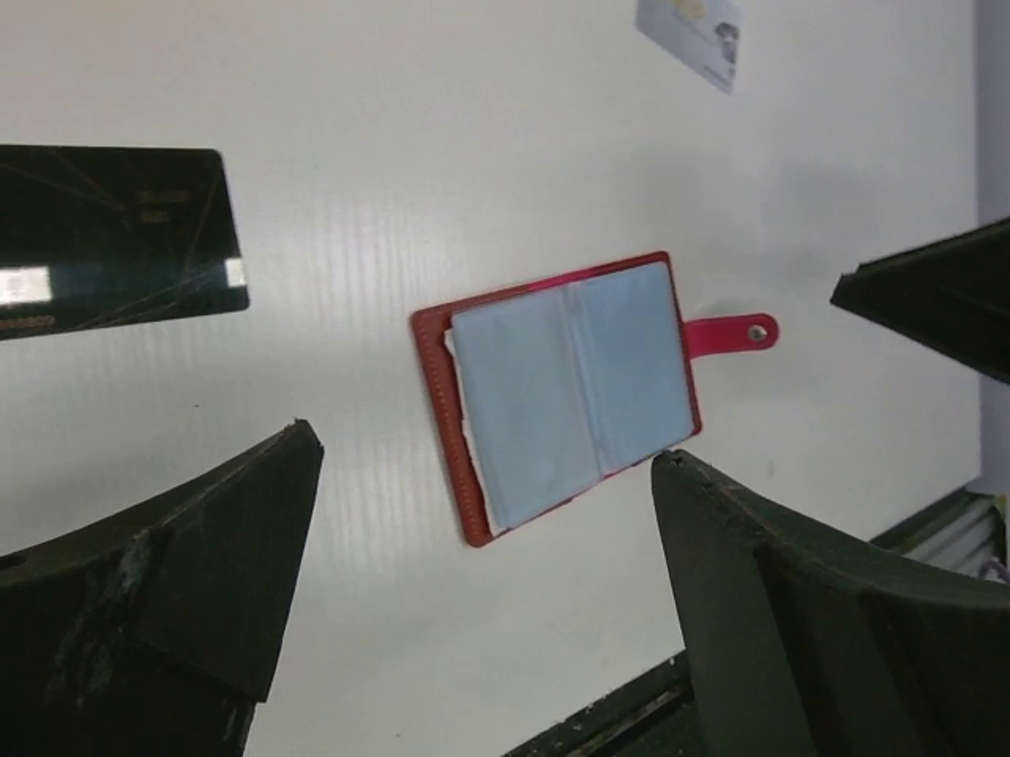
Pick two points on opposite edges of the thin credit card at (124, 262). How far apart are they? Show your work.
Physical size ≈ 5.4 cm
Edges: (124, 149), (124, 324)
Size in pixels = 324 − 149 = 175 px
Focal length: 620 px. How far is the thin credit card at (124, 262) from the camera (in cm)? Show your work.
Depth = focal length × physical size / size in pixels = 620 × 5.4 / 175 = 19.1 cm
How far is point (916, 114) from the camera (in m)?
0.524
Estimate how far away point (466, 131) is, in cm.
26.0
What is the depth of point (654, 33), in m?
0.327
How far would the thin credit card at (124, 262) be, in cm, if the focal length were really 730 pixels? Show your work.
Depth = focal length × physical size / size in pixels = 730 × 5.4 / 175 = 22.5 cm
